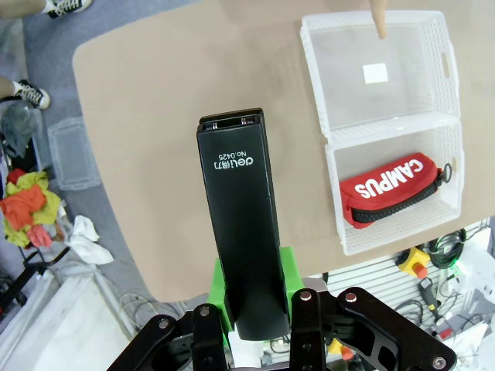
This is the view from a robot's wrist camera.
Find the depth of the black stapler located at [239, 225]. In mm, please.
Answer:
About 116 millimeters
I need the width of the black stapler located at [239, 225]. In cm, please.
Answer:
About 2.7 centimeters
